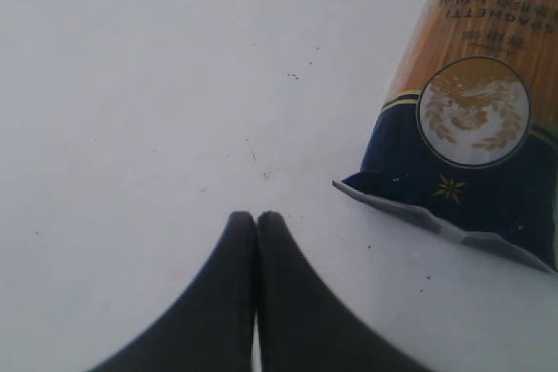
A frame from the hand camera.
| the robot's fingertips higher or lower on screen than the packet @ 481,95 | Lower. |
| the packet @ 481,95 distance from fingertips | 181 mm. |
